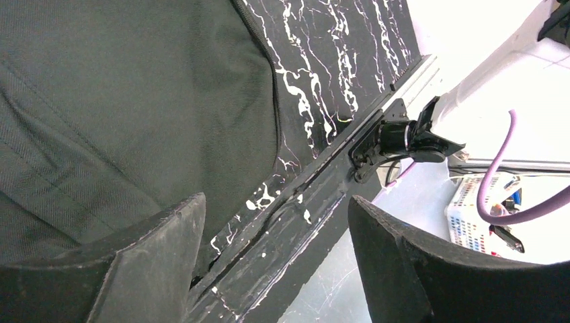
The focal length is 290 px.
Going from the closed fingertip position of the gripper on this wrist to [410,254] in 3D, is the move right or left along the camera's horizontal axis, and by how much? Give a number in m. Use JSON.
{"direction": "right", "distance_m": 0.037}

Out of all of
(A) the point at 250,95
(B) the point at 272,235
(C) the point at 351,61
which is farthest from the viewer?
(C) the point at 351,61

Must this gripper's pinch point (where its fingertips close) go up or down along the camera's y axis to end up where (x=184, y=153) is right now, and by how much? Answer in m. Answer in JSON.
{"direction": "up", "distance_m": 0.028}

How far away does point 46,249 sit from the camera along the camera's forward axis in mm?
212

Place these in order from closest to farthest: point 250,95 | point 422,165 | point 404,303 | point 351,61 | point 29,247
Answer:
point 404,303
point 29,247
point 250,95
point 351,61
point 422,165

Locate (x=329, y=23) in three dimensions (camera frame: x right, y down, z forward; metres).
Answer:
(0.077, -0.219, 0.449)

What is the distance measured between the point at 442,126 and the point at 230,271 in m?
0.346

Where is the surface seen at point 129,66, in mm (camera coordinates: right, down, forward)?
(-123, -80, 237)

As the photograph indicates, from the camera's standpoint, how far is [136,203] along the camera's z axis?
0.243 m

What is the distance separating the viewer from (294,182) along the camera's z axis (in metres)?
0.422

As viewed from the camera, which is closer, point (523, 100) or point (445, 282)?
point (445, 282)

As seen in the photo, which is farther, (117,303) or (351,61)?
(351,61)

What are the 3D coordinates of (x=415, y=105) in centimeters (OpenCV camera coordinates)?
(29.8, -13.0, 63.7)

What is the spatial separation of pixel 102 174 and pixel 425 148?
433 mm

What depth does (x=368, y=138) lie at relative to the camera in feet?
1.701

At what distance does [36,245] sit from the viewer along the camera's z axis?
20.8 centimetres

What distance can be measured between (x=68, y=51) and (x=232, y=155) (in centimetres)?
15.3

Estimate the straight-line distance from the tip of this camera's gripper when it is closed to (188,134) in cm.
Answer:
15.0

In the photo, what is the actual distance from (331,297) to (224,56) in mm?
413

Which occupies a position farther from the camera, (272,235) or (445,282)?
(272,235)

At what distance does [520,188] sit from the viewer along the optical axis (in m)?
0.721

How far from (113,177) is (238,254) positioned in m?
0.191

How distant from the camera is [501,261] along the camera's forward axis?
0.064 meters

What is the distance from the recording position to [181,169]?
26.8 cm

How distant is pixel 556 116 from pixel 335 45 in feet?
1.680

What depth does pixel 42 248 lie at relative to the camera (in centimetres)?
21.0

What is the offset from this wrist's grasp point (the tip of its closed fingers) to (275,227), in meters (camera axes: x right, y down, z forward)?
(-0.004, 0.070, 0.256)
